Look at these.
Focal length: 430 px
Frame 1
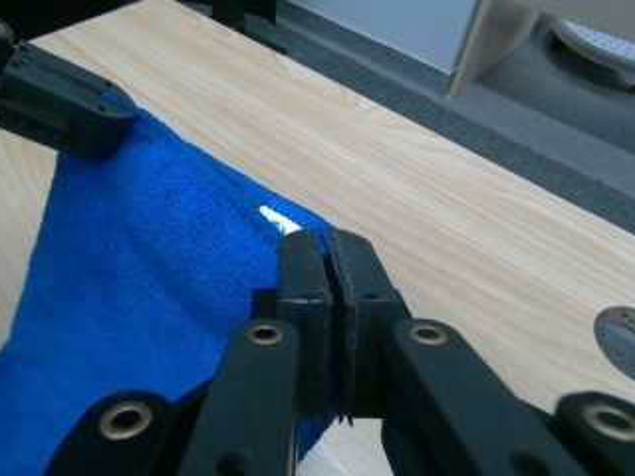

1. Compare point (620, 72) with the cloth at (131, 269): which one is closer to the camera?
The cloth at (131, 269)
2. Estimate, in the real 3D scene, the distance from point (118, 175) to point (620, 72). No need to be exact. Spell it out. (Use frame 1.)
Seventy-six inches
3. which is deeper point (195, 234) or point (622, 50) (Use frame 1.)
Point (622, 50)
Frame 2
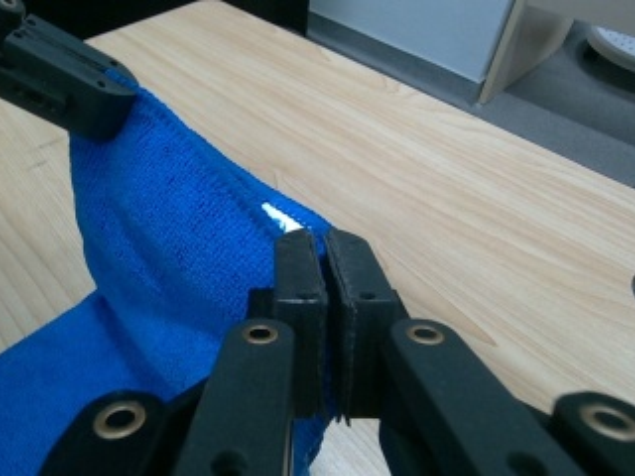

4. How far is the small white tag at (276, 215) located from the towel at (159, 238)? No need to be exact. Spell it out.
Two inches
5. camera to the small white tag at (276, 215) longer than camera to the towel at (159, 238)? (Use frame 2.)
No
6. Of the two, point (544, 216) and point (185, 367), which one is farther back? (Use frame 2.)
Point (544, 216)
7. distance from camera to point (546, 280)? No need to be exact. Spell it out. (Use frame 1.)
Eleven inches
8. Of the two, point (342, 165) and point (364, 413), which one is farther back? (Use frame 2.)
Point (342, 165)
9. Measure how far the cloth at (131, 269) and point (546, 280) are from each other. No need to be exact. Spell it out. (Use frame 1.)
Ten inches
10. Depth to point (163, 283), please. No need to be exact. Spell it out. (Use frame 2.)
Five inches
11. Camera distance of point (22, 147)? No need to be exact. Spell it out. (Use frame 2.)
Thirteen inches
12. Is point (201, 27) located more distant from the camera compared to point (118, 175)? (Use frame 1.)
Yes
